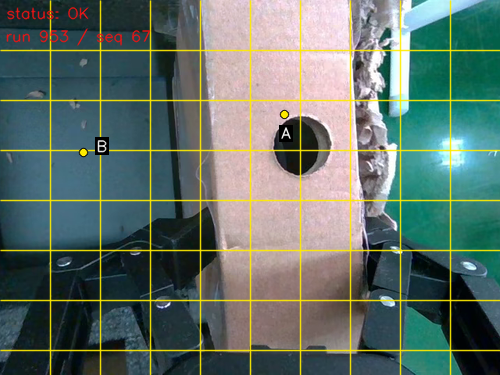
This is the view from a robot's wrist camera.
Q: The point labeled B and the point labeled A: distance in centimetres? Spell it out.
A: twenty-five centimetres
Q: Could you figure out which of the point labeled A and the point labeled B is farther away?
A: the point labeled B
